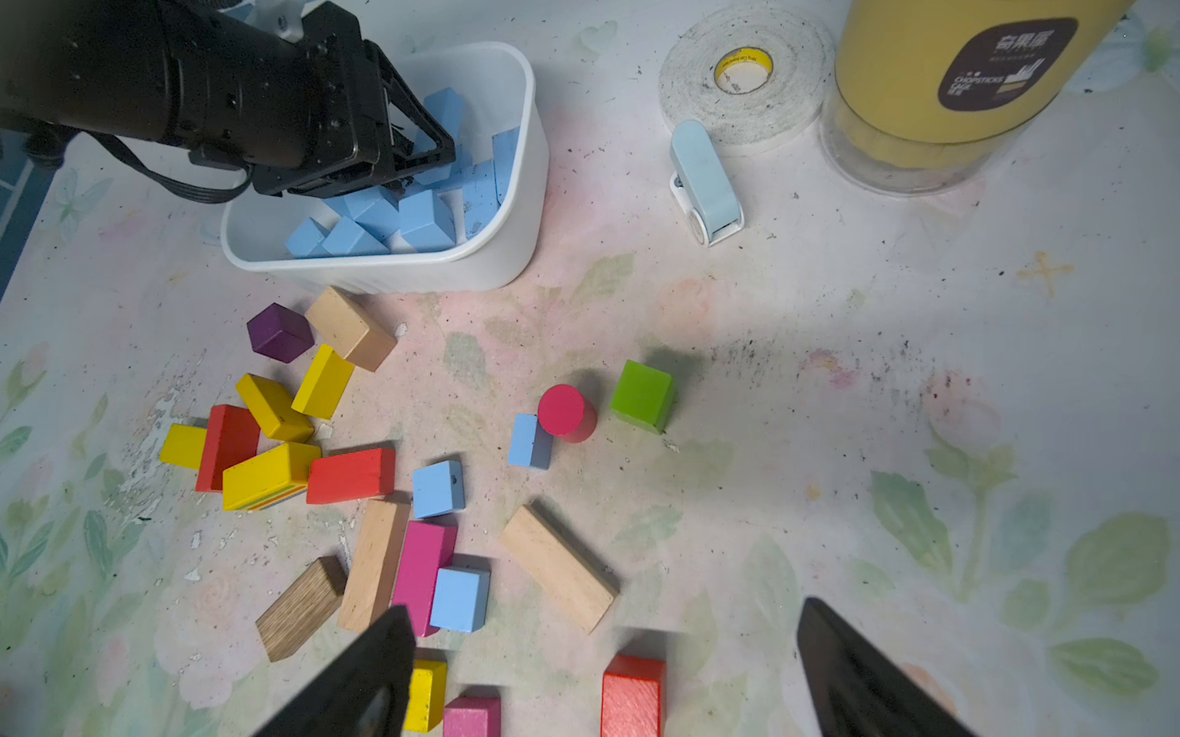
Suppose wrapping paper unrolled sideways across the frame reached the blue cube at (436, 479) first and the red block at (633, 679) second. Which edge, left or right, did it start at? Left
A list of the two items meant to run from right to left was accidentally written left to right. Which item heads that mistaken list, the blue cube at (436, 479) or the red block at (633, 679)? The blue cube
